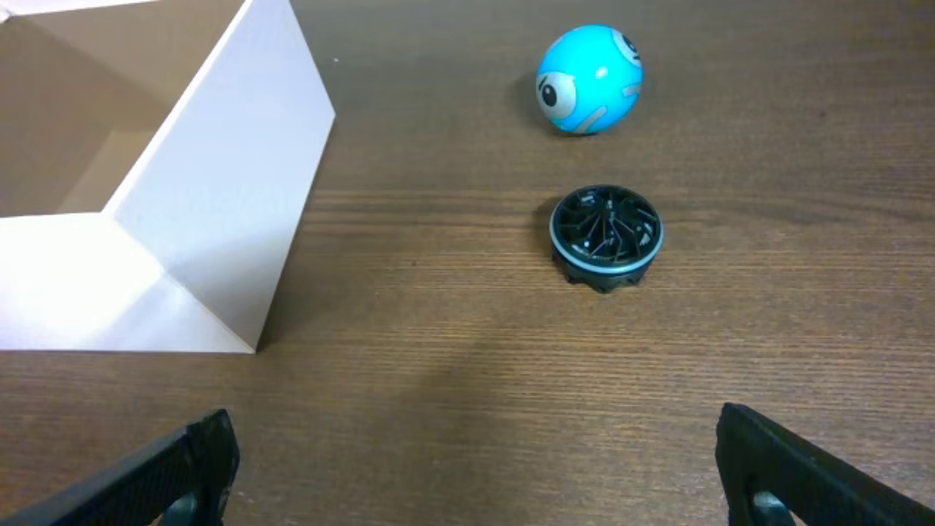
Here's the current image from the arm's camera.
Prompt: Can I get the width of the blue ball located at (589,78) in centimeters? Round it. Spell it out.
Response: Six centimetres

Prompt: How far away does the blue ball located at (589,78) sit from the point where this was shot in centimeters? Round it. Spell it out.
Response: Twenty-six centimetres

